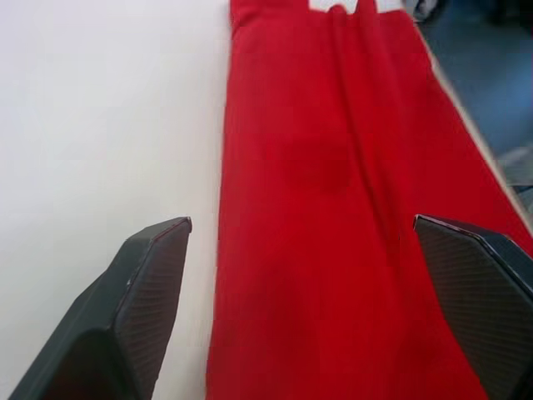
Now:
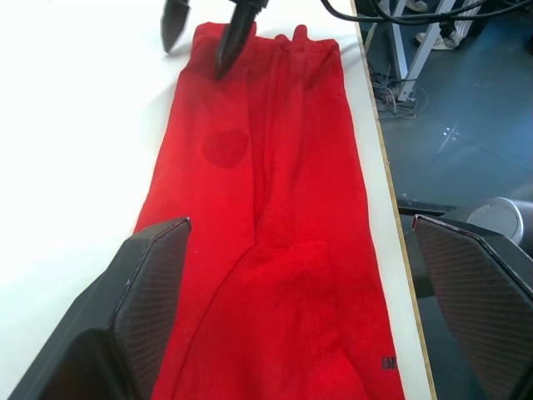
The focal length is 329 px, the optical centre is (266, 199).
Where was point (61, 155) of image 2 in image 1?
[48, 173]
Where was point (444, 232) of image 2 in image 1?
on the gripper
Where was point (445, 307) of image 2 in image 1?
on the gripper
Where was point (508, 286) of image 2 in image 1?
on the gripper
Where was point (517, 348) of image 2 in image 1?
on the gripper
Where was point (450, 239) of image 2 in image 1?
on the gripper
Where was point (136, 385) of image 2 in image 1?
on the gripper
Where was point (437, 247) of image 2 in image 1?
on the gripper
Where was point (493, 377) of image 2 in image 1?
on the gripper
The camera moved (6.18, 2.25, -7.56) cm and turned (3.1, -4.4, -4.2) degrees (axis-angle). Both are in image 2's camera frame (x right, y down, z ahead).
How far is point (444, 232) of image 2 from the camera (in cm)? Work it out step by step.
Same point in image 1: it moves with the camera, so can't triangulate
Depth by eye: about 8.6 cm
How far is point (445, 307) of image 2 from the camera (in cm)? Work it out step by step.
Same point in image 1: it moves with the camera, so can't triangulate
Depth by eye: about 8.7 cm
